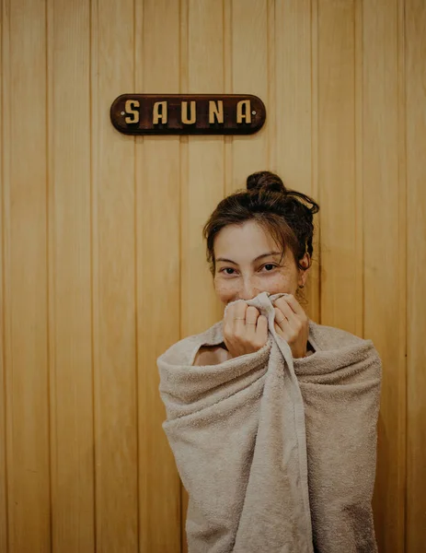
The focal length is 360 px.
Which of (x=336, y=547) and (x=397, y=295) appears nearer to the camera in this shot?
(x=336, y=547)

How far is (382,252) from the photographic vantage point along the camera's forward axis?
933mm

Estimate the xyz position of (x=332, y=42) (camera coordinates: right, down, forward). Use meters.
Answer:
(0.30, -0.59, 0.92)

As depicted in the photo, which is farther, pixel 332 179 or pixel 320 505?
pixel 332 179

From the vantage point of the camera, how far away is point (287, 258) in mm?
772

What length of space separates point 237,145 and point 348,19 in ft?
1.38

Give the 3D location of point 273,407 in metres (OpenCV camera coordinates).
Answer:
(0.11, 0.23, 0.64)

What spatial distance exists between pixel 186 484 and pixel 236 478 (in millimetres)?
115

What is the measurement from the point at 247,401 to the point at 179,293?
354 millimetres

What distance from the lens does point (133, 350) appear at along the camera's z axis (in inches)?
36.7

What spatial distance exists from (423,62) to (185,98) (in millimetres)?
614

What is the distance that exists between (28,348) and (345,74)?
1.07 metres

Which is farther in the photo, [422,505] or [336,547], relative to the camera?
[422,505]

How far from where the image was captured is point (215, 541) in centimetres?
68

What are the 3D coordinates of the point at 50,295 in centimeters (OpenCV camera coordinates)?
(-42, 5, 94)

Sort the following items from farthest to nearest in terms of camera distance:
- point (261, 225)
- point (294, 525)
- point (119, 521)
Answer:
point (119, 521)
point (261, 225)
point (294, 525)

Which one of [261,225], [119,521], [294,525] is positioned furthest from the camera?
[119,521]

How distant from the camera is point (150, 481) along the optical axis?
0.92 metres

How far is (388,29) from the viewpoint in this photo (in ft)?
3.01

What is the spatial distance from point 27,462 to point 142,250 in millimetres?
619

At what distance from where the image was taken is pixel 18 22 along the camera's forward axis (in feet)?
3.01

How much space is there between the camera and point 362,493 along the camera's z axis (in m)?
0.69

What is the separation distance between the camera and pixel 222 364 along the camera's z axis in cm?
68
